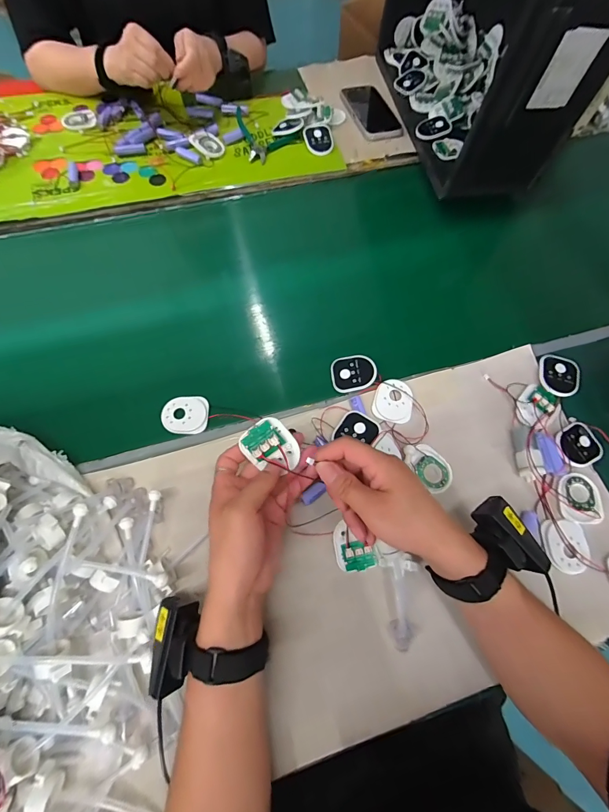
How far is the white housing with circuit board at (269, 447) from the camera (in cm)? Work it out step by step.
Opposite edges: (237, 445), (299, 445)
True span ≈ 5.9 cm
Span in the image = 299 − 237 = 62 px
Focal length ≈ 350 px
Distance from the camera = focal length × true span / span in the image = 350 × 5.9 / 62 = 33.3 cm
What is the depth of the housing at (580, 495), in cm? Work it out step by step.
Opposite edges: (581, 473), (581, 524)
True span ≈ 5.9 cm
Span in the image = 524 − 473 = 51 px
Distance from the camera = focal length × true span / span in the image = 350 × 5.9 / 51 = 40.5 cm
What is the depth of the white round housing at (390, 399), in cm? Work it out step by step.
Opposite edges: (393, 379), (393, 424)
True span ≈ 5.7 cm
Span in the image = 424 − 379 = 45 px
Distance from the camera = focal length × true span / span in the image = 350 × 5.7 / 45 = 44.3 cm
